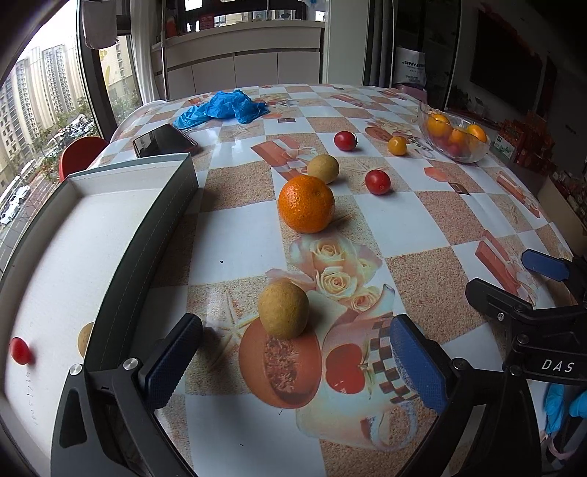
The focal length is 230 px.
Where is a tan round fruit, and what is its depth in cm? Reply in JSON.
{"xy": [282, 305], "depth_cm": 9.8}
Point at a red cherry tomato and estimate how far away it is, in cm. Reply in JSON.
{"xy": [378, 181], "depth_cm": 17.1}
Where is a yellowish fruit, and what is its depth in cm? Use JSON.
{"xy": [398, 146], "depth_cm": 22.3}
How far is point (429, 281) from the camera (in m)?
0.130
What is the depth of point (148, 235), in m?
0.119
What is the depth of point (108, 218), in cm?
16.2
